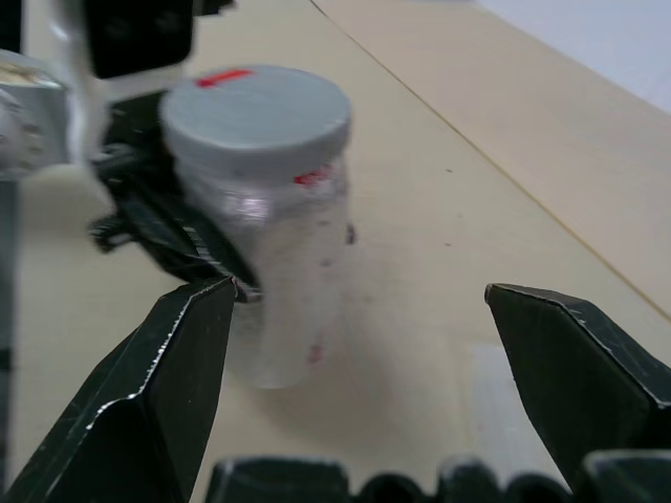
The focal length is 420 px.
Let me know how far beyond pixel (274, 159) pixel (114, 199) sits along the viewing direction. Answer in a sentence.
My estimate is 46 mm.
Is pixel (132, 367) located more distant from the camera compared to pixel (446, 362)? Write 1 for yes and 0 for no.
0
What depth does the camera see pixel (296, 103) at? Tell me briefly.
Around 118 mm.
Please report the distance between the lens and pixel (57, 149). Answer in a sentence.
It's about 224 mm away.
